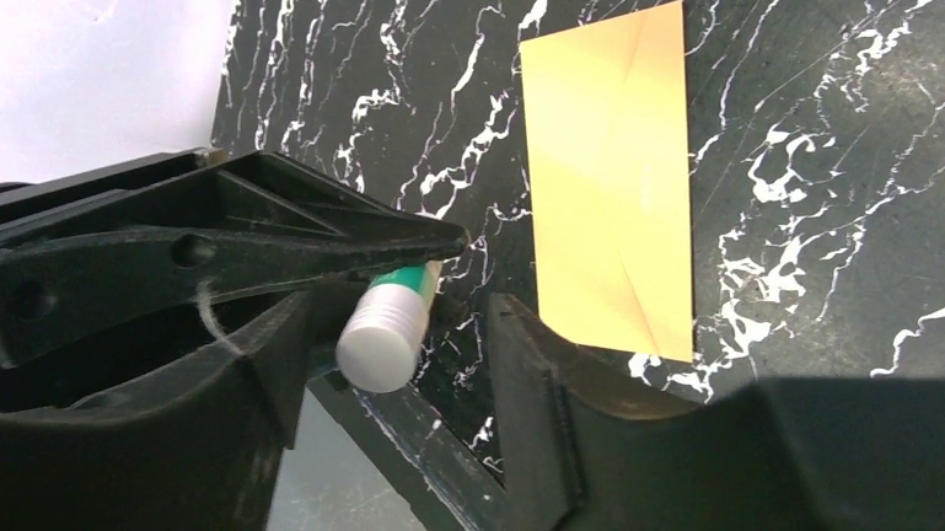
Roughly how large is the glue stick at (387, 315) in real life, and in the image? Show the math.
Physical size ≈ 3.6 cm
Endpoints: (367, 390), (401, 268)
Apparent size = √((401 − 367)² + (390 − 268)²) = 127 px
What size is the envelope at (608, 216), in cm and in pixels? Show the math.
Physical size ≈ 21.8 cm
Endpoints: (601, 23), (614, 348)
Apparent size = √((614 − 601)² + (348 − 23)²) = 325 px
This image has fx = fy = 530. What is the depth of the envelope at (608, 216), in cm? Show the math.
Depth = focal length × physical size / apparent size = 530 × 21.8 / 325 = 35.6 cm
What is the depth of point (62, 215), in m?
0.120
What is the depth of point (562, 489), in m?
0.077
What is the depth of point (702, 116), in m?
0.314
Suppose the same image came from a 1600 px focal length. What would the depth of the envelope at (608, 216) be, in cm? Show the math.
Depth = focal length × physical size / apparent size = 1600 × 21.8 / 325 = 107.3 cm
